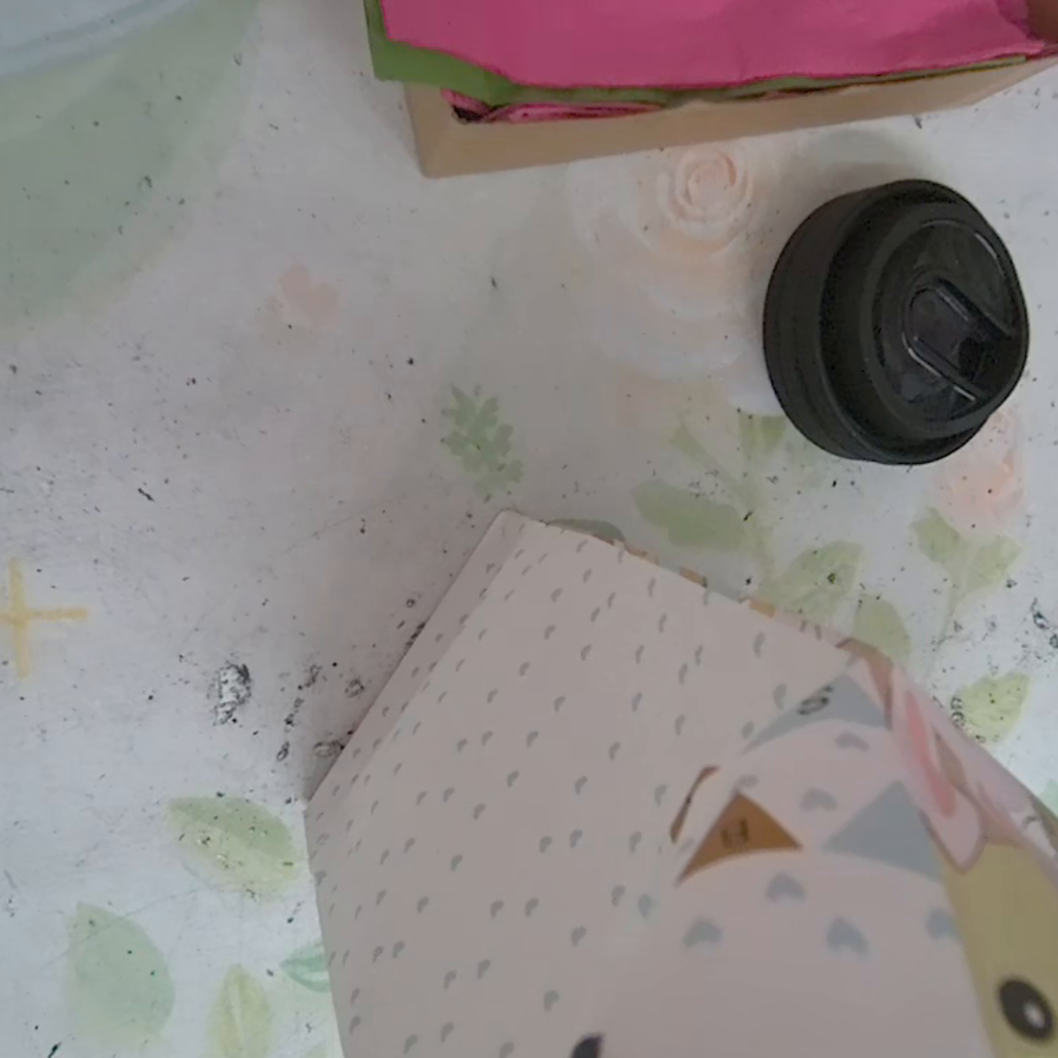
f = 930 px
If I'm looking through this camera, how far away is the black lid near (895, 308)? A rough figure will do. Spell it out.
Thirty centimetres
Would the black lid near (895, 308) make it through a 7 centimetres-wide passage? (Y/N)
N
